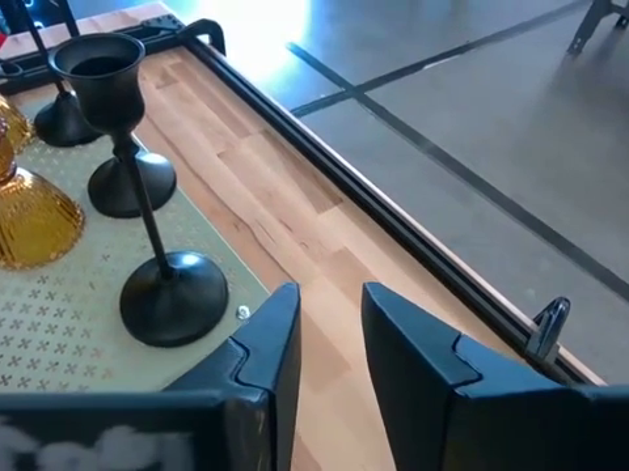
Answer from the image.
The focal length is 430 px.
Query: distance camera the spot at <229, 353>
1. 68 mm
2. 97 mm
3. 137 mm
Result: 1
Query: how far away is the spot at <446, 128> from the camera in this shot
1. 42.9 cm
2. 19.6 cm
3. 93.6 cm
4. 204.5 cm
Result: 4
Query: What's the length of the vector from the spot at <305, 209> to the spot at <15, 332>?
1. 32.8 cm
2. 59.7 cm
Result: 1
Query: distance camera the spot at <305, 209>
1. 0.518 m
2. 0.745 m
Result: 1
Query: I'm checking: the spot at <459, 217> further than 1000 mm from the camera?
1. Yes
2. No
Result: 1
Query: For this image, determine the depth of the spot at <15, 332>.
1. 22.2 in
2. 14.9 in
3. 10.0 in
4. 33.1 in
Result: 3
